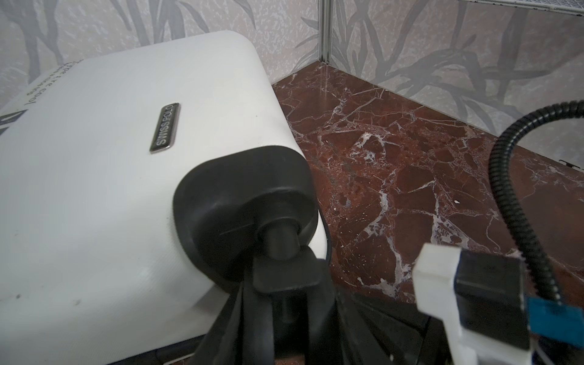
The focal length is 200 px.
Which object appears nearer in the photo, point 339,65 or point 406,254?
point 406,254

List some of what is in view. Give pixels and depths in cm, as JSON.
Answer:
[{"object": "luggage", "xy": [94, 189], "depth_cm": 12.0}]

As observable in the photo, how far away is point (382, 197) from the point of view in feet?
1.173

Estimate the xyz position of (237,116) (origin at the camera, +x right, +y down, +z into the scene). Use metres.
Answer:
(-0.040, -0.046, 0.153)

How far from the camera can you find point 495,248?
0.293 m

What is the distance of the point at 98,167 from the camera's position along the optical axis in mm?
131

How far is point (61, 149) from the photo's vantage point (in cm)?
14.7

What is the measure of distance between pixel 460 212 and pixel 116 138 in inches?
17.51

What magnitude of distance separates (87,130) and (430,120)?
0.569 metres

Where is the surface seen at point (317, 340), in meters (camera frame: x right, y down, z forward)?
(0.009, 0.049, 0.068)

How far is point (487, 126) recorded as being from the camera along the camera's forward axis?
0.482m

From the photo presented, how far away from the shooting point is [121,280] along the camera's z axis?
9.3 cm

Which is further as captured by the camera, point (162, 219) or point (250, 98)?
point (250, 98)

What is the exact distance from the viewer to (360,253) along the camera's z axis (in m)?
0.305

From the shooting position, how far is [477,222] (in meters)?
0.317

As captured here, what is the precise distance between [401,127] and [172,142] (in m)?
0.464

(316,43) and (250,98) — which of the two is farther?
(316,43)

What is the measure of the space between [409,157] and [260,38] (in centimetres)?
48.1
